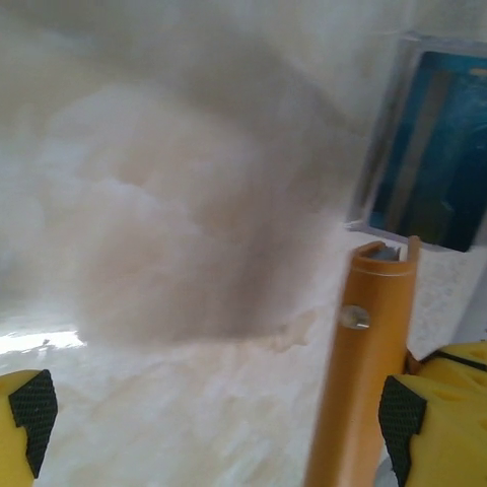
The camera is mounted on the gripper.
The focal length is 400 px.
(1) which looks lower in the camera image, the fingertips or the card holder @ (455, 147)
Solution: the fingertips
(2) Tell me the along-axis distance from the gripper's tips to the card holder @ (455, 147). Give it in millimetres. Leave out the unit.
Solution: 133
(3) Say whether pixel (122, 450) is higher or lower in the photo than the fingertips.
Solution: lower
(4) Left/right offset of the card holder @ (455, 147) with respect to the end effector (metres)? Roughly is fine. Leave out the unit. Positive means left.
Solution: -0.12
